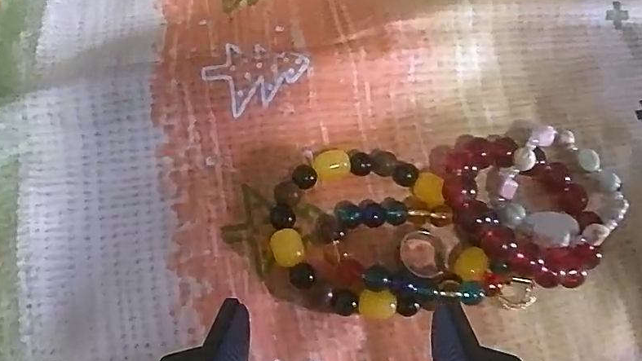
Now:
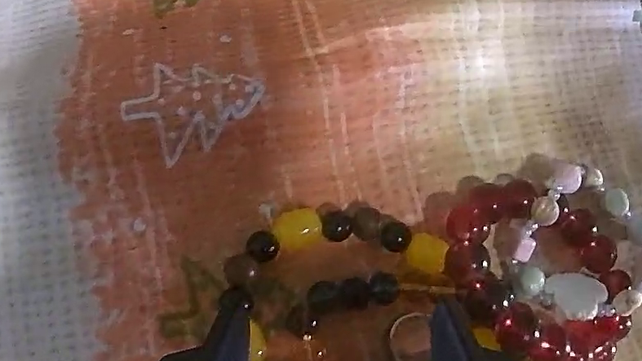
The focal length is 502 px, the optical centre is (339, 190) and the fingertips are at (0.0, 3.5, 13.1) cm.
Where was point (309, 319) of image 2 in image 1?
[337, 231]
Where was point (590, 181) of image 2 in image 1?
[562, 139]
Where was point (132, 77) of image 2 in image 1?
[209, 52]
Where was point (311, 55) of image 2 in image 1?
[344, 40]
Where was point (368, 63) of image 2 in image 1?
[386, 47]
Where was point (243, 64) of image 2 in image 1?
[293, 46]
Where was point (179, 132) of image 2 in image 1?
[245, 91]
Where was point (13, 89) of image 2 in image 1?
[111, 58]
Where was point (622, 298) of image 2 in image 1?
[591, 230]
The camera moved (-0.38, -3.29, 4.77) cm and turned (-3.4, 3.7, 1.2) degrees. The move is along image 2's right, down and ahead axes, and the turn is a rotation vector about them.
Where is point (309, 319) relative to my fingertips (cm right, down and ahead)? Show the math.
Match in image 1: (337, 231)
Lens distortion: small
With the camera's turn undone = (337, 231) rotated by (3.4, -3.7, -1.2) degrees = (305, 202)
Shift in y = 202 - 319 = -117 px
Pixels from centre = 202 - 190 = 12 px
Depth = (focal length × move down - pixels from centre × move ahead) / shift = (502 × (-3.29) - 12 × 4.77) / (-117) = (-1651.58 - 57.24) / (-117) = -1708.82 / (-117) = 14.6 cm
Right of the camera = (x - centre x) × depth / focal length = (309 - 339) × 14.6 / 502 = -0.9 cm
Down from the camera = (y - centre y) × depth / focal length = (319 - 190) × 14.6 / 502 = 3.8 cm
From the fingertips = (right, down, depth) - fingertips = (-0.9, 3.8, 14.6) - (0.0, 3.5, 13.1) = (-0.9, 0.3, 1.5) cm
Between the fingers? maybe
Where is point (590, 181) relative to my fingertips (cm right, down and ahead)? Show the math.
Match in image 1: (562, 139)
Lens distortion: large, but it mostly cancels out here
With the camera's turn undone = (562, 139) rotated by (3.4, -3.7, -1.2) degrees = (524, 106)
Shift in y = 106 - 181 = -75 px
Pixels from centre = 106 - 190 = -84 px
Depth = (focal length × move down - pixels from centre × move ahead) / shift = (502 × (-3.29) - (-84) × 4.77) / (-75) = (-1651.58 - (-400.68)) / (-75) = -1250.9 / (-75) = 16.7 cm
Right of the camera ≈ 9.1 cm
Down from the camera ≈ -0.3 cm
From the fingertips = (right, down, depth) - fingertips = (9.1, -0.3, 16.7) - (0.0, 3.5, 13.1) = (9.1, -3.8, 3.6) cm
Between the fingers? no
